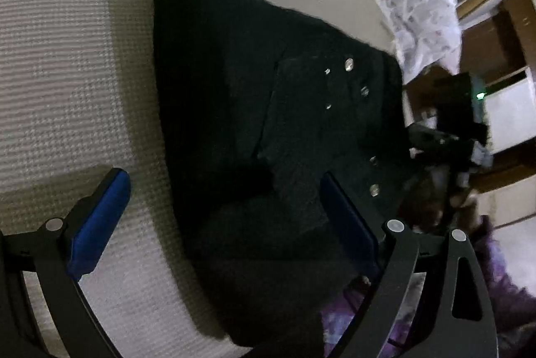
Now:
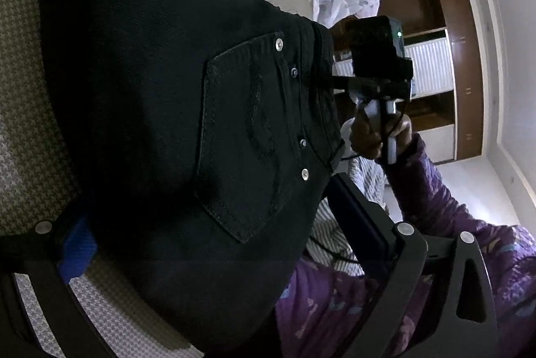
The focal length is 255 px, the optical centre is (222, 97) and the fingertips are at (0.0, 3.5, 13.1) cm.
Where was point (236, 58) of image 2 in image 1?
[306, 66]
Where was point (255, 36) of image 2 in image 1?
[326, 53]
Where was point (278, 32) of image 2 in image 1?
[348, 54]
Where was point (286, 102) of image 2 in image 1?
[356, 117]
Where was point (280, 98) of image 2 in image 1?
[349, 112]
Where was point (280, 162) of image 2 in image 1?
[347, 169]
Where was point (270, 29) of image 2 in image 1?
[341, 51]
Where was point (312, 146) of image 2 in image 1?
[382, 165]
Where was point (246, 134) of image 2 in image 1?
[312, 135]
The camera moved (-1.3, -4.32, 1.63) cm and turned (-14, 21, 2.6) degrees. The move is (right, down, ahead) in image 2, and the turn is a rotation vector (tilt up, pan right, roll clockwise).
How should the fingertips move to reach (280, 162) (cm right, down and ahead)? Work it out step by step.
Same point in image 1: (347, 169)
Lens distortion: large, but it mostly cancels out here
Corrected for the turn = (347, 169) rotated by (14, -21, -2.6) degrees = (244, 98)
Parallax in y = 98 - 162 = -64 px
Pixels from centre = 98 - 97 = 1 px
Depth = (focal length * move down - pixels from centre * move ahead) / parallax = (255 * (-4.32) - 1 * 1.63) / (-64) = (-1101.6 - 1.63) / (-64) = -1103.23 / (-64) = 17.2 cm
Right of the camera = (x - centre x) * depth / focal length = (280 - 222) * 17.2 / 255 = 3.9 cm
Down from the camera = (y - centre y) * depth / focal length = (162 - 97) * 17.2 / 255 = 4.4 cm
From the fingertips = (right, down, depth) - fingertips = (3.9, 4.4, 17.2) - (0.0, 3.5, 13.1) = (3.9, 0.9, 4.1) cm
If I closed now, would that point be between the fingertips? no
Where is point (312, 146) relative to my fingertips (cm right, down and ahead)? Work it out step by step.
Same point in image 1: (382, 165)
Lens distortion: too large to triangulate
Depth by eye ≈ 22.1 cm
Right of the camera ≈ 8.2 cm
Down from the camera ≈ 4.4 cm
From the fingertips = (right, down, depth) - fingertips = (8.2, 4.4, 22.1) - (0.0, 3.5, 13.1) = (8.2, 0.9, 9.0) cm
If I closed now, would that point be between the fingertips? no
